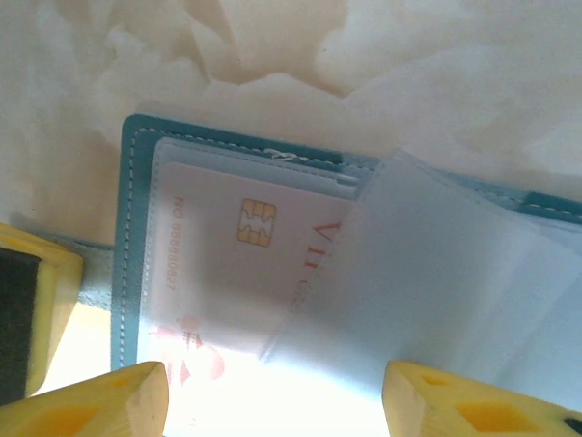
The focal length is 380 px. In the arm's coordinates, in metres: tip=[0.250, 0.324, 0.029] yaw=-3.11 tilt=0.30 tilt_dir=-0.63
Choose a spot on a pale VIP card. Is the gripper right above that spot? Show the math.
Pale VIP card: at (237, 244)
Going straight down, the gripper lands at: (287, 348)
Error right in the image ≈ -0.014 m
Error up in the image ≈ 0.029 m
Image right, in the arm's axes = (cos(yaw), sin(yaw)) = (cos(-3.11), sin(-3.11)) = (-1.000, -0.032)
Image up, in the arm's axes = (-sin(yaw), cos(yaw)) = (0.032, -1.000)
Move = error right × image right + error up × image up = -0.014 × (-1.000, -0.032) + 0.029 × (0.032, -1.000) = (0.015, -0.029) m
Goal = tip + move = (0.250, 0.324) + (0.015, -0.029) = (0.265, 0.295) m
Distance to move = √(0.015² + (-0.029)²) = 0.033 m
Lined up (within 0.02 m)? 0.033 ≥ 0.02, so no
